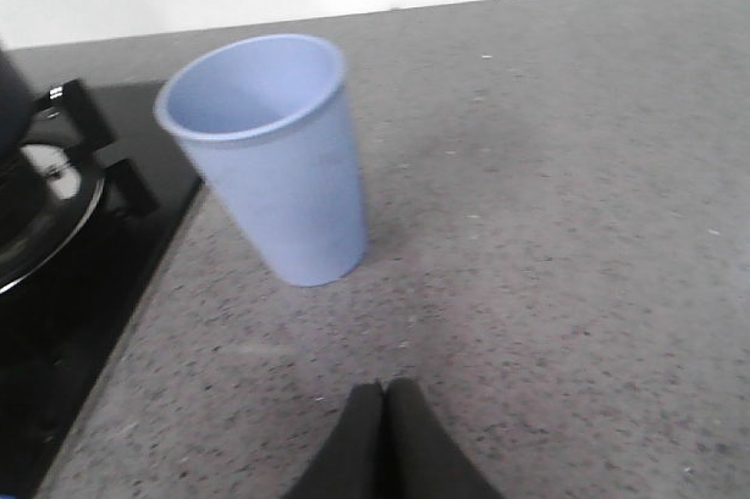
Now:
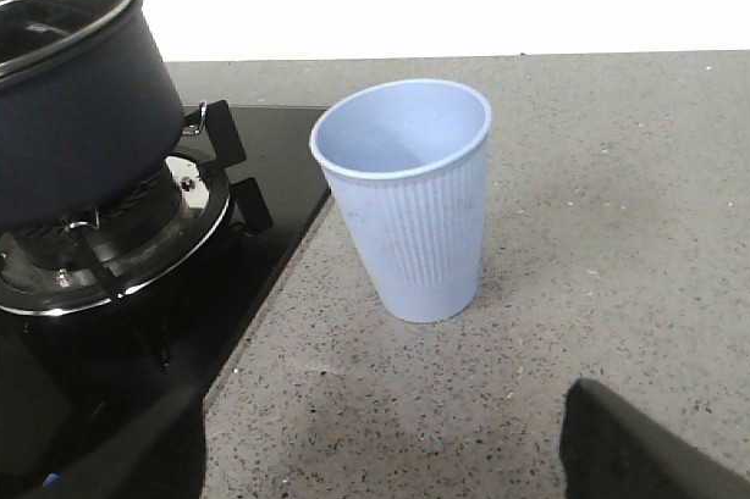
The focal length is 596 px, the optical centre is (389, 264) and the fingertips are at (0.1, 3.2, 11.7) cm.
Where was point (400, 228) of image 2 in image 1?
[269, 189]
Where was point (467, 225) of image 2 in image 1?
[339, 180]
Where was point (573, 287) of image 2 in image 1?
[457, 233]
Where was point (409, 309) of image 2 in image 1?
[298, 273]
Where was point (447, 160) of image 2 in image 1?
[302, 114]
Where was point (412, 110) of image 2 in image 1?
[268, 68]
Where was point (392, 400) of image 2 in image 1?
[288, 366]
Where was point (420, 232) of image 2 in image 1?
[291, 191]
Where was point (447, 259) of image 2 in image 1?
[326, 217]
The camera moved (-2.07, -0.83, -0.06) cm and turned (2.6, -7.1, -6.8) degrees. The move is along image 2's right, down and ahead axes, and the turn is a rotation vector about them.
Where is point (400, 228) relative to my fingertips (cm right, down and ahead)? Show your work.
Match in image 1: (269, 189)
Lens distortion: small
Corrected for the turn = (269, 189) rotated by (-2.6, 7.1, 6.8) degrees = (352, 208)
Disparity in x = 352 - 400 = -48 px
Pixels from centre = 352 - 389 = -37 px
Depth = (focal length * move right - pixels from centre * move ahead) / disparity = (596 * (-2.07) - (-37) * (-0.06)) / (-48) = (-1233.72 - 2.22) / (-48) = -1235.94 / (-48) = 25.7 cm
Right of the camera = (x - centre x) * depth / focal length = (400 - 389) * 25.7 / 596 = 0.5 cm
Down from the camera = (y - centre y) * depth / focal length = (228 - 264) * 25.7 / 596 = -1.6 cm
Offset = (right, down, depth) - fingertips = (0.5, -1.6, 25.7) - (0.1, 3.2, 11.7) = (0.4, -4.8, 14.0) cm
Between the fingers? no
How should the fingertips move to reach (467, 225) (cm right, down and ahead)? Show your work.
Match in image 1: (339, 180)
Lens distortion: small
Corrected for the turn = (339, 180) rotated by (-2.6, 7.1, 6.8) degrees = (422, 207)
Disparity in x = 422 - 467 = -45 px
Pixels from centre = 422 - 389 = 33 px
Depth = (focal length * move right - pixels from centre * move ahead) / disparity = (596 * (-2.07) - 33 * (-0.06)) / (-45) = (-1233.72 - (-1.98)) / (-45) = -1231.74 / (-45) = 27.4 cm
Right of the camera = (x - centre x) * depth / focal length = (467 - 389) * 27.4 / 596 = 3.6 cm
Down from the camera = (y - centre y) * depth / focal length = (225 - 264) * 27.4 / 596 = -1.8 cm
Offset = (right, down, depth) - fingertips = (3.6, -1.8, 27.4) - (0.1, 3.2, 11.7) = (3.5, -5.0, 15.7) cm
Between the fingers? no
